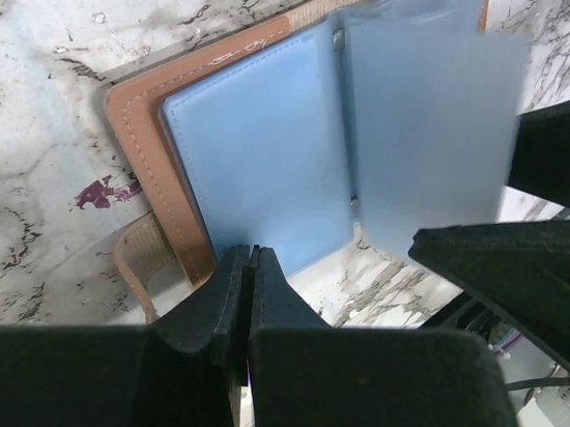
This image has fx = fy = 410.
Operator: How far away from the viewer does the spot at 368,192 sit? A rough figure will do.
Robot: 168mm.
Operator: Tell me the depth offset from the spot at 45,73 to the spot at 303,150. A rough figure will do.
Robot: 49mm.
Operator: What is the distance between the spot at 142,261 and the spot at 296,231, measured point to point? A rough figure will do.
Robot: 59mm.
Operator: From the camera's viewpoint, is the spot at 476,84 closer in than the spot at 296,231?
Robot: Yes.
Operator: Taking 300mm as the threshold, is the spot at 444,115 beyond it from the camera?
Robot: No.
